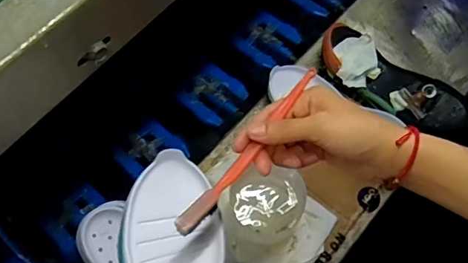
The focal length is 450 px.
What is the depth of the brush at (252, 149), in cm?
36.5
